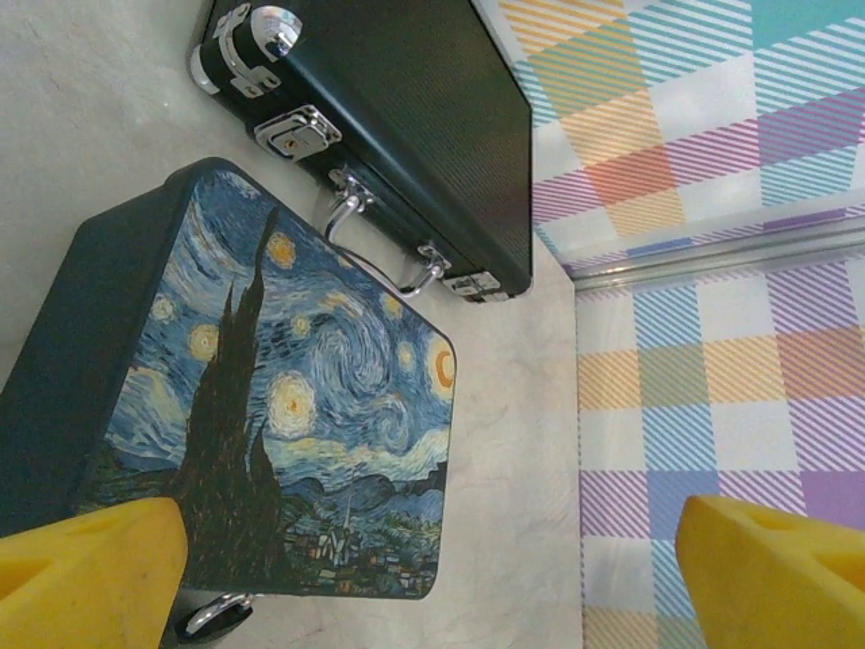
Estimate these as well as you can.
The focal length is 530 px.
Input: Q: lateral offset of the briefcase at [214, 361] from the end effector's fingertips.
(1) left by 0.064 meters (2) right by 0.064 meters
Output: (1) left by 0.064 meters
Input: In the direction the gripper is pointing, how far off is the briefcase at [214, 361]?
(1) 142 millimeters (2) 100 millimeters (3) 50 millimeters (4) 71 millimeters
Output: (4) 71 millimeters
